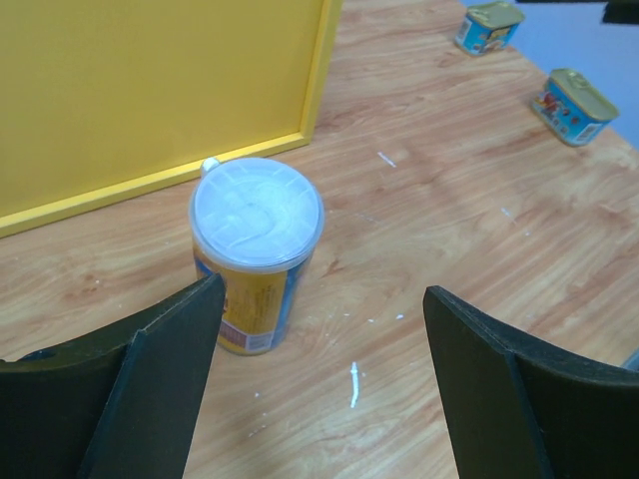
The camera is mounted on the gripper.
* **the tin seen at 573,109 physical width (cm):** 9.6
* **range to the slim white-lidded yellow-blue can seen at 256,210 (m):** 0.189
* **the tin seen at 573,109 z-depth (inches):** 19.5
